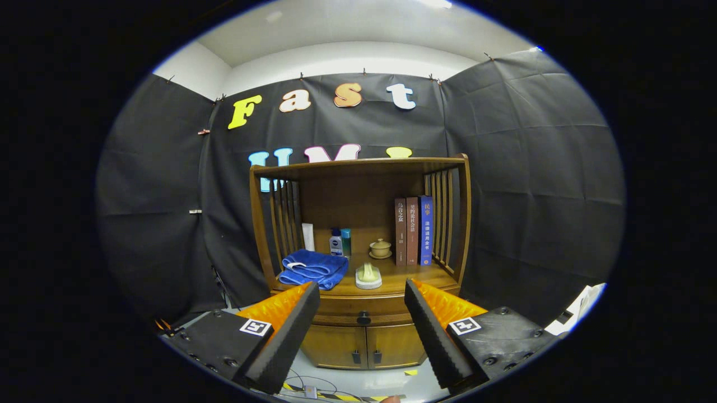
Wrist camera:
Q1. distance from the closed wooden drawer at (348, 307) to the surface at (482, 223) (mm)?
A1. roughly 909 millimetres

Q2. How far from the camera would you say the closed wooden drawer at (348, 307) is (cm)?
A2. roughly 41.6 centimetres

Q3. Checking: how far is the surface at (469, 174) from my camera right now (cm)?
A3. roughly 39.4 centimetres

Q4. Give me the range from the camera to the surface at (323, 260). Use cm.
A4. roughly 53.9 centimetres

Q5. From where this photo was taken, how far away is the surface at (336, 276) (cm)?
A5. roughly 50.6 centimetres

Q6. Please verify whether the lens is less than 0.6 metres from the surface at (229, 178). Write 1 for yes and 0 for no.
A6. 0

